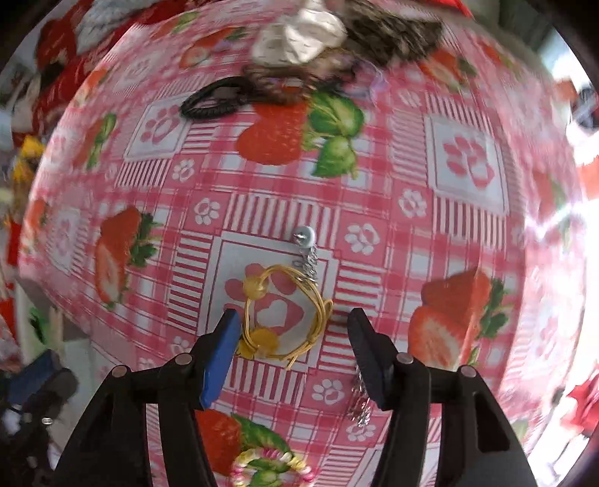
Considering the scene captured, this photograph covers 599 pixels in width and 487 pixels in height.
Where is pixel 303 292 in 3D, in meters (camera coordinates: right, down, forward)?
(0.002, 0.028, 0.127)

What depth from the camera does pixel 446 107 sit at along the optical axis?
138mm

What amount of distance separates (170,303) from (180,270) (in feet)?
0.080

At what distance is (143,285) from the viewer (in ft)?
0.451

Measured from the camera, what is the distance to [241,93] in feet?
0.478

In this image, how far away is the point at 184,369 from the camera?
6.7 centimetres

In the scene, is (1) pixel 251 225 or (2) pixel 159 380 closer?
(2) pixel 159 380

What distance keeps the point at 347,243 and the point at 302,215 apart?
0.100ft

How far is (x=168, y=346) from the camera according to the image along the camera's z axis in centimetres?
12.9

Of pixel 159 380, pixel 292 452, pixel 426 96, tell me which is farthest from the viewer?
pixel 426 96

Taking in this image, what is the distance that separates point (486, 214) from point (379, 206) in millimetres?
85

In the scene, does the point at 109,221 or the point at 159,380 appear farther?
the point at 109,221

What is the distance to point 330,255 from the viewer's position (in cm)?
12.9

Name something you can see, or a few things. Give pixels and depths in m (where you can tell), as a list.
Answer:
- silver chain (359, 402)
- pink strawberry tablecloth (374, 187): 0.133 m
- silver earring (308, 247): 0.131 m
- yellow wire bracelet (288, 308)

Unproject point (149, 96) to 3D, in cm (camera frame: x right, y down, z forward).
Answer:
(-15.9, -16.2, 17.2)

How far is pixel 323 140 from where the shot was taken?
0.141 m

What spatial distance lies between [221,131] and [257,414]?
198mm

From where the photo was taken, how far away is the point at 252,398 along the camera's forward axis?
120 millimetres
